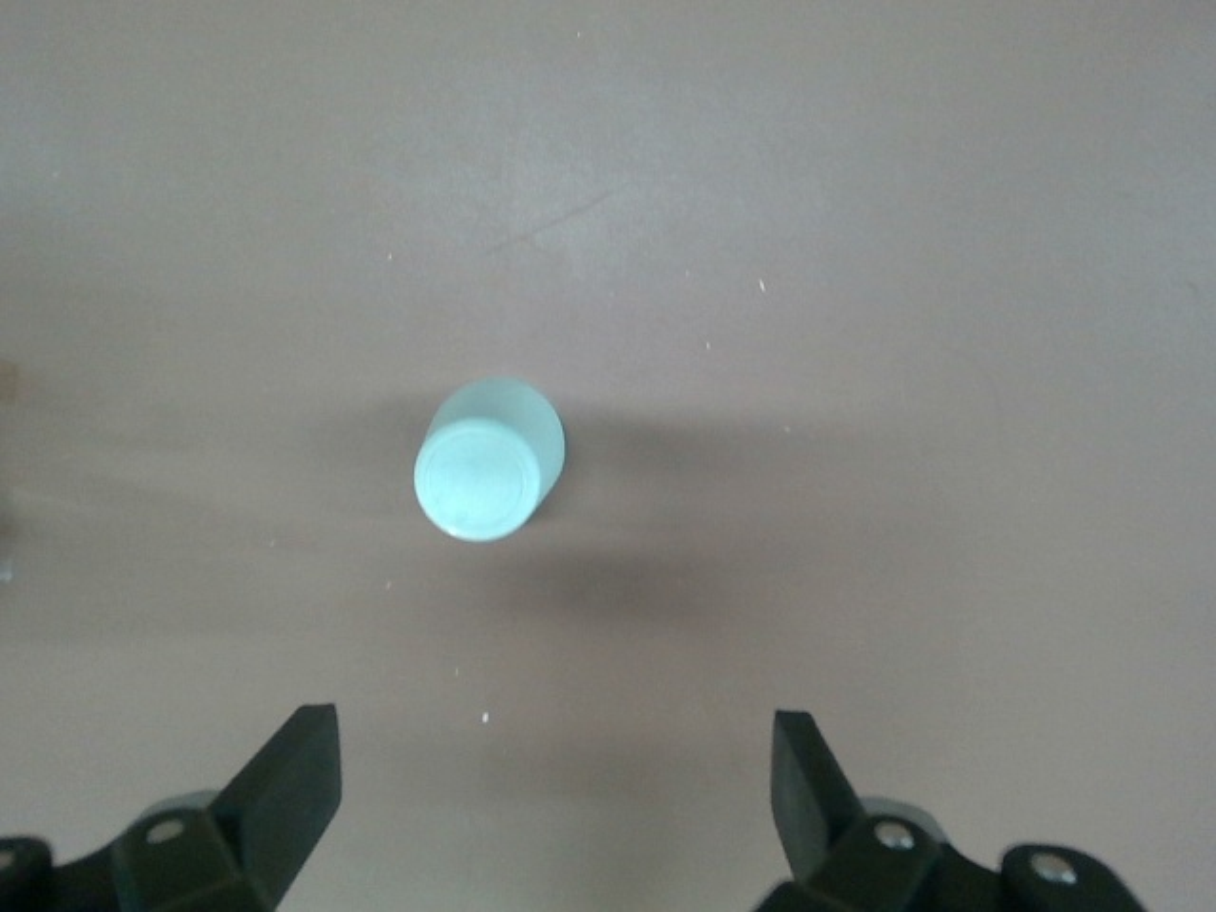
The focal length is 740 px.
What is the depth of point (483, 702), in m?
0.442
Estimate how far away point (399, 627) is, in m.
0.431
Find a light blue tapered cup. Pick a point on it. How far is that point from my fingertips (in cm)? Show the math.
Where the fingertips would meet: pixel (564, 726), depth ≈ 16.4 cm
Light blue tapered cup: pixel (491, 456), depth ≈ 32.4 cm
Forward = object depth - fingertip depth = 32.4 - 16.4 = 16.0 cm
Right of the fingertips ≈ -4.3 cm
Down from the fingertips ≈ -6.1 cm
Distance = √(forward² + right² + down²) = √(16.0² + (-4.3)² + (-6.1)²) = 17.7 cm
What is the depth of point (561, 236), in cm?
38.6
